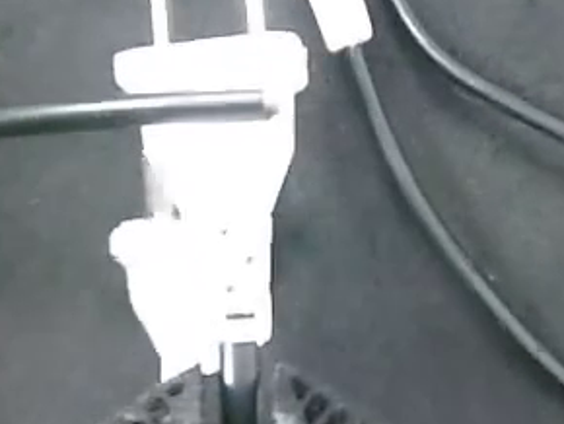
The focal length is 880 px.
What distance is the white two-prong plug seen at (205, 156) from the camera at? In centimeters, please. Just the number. 13.1
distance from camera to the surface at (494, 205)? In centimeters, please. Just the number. 15.6
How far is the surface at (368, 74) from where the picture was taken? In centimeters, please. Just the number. 15.5
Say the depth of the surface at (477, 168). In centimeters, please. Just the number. 15.6
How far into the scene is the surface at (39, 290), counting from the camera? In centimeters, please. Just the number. 16.1
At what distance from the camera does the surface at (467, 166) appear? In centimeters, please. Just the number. 15.6
